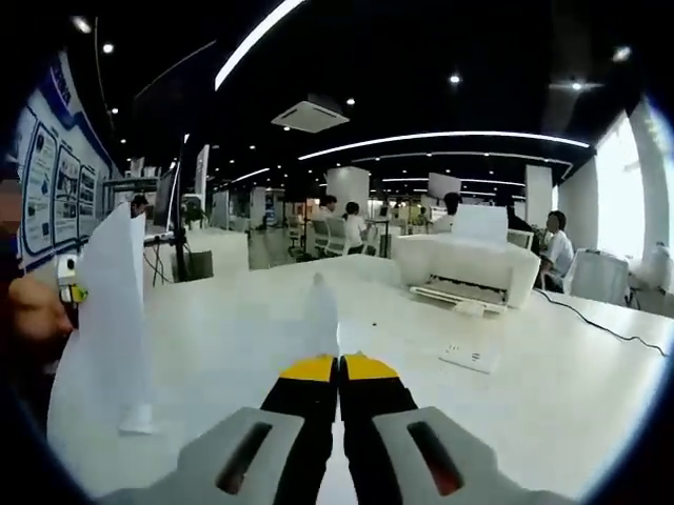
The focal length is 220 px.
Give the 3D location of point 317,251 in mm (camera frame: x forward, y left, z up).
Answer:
(3779, 353, 65)

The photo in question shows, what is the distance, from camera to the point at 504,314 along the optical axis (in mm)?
406

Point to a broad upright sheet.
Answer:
(111, 305)

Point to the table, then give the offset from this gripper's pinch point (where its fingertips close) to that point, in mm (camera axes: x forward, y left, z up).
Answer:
(242,337), offset (201, 171, -81)

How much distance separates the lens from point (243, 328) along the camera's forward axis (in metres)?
0.36

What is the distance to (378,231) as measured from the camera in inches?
142.54

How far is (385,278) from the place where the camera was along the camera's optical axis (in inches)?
27.89

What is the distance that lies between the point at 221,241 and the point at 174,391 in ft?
6.21

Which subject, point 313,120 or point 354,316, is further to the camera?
point 313,120

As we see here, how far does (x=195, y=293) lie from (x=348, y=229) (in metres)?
2.67

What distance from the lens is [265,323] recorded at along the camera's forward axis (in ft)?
1.26

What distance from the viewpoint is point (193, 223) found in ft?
8.75

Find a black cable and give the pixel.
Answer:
(600, 324)

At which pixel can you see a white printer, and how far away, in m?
[464, 268], 0.531 m

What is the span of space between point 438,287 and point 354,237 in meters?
2.53

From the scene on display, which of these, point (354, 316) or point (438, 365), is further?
point (354, 316)

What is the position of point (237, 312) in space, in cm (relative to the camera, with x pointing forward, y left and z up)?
(41.3, 20.7, -11.8)

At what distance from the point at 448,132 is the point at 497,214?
346.2 cm

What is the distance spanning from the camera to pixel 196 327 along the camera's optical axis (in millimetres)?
332

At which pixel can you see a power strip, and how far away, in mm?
(469, 358), 273 mm

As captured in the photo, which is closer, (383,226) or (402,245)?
(402,245)

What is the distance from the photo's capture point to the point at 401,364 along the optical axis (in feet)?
0.91
